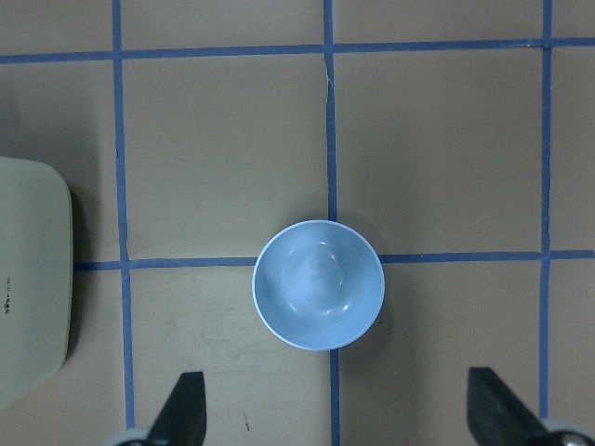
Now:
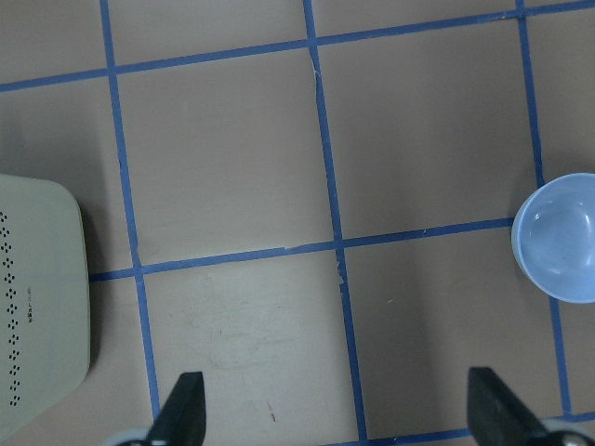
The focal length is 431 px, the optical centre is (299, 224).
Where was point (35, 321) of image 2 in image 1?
[13, 310]
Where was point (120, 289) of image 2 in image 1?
[104, 281]
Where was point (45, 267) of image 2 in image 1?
[27, 255]
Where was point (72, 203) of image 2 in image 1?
[63, 189]
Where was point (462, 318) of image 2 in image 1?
[450, 347]
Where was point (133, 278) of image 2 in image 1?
[119, 271]
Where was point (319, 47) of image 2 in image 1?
[335, 55]
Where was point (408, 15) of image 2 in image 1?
[431, 31]
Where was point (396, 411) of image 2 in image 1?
[372, 433]
